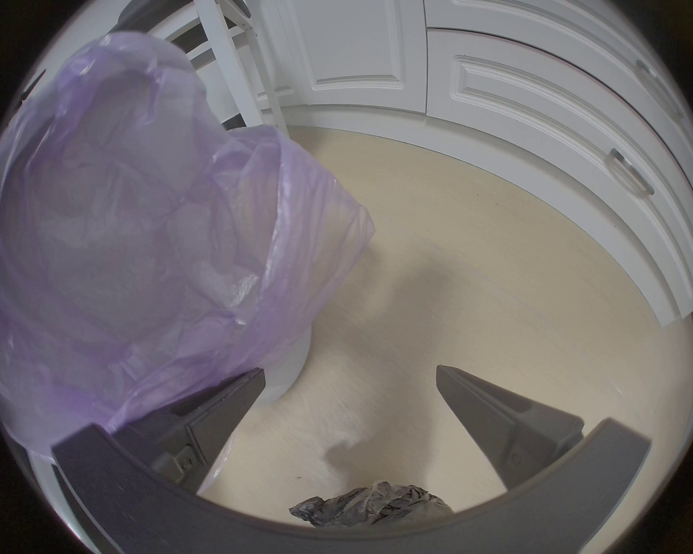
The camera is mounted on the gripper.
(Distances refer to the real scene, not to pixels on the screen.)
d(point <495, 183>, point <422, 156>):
16.8cm
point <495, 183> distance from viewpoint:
28.4cm
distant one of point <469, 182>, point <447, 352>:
Point <469, 182>
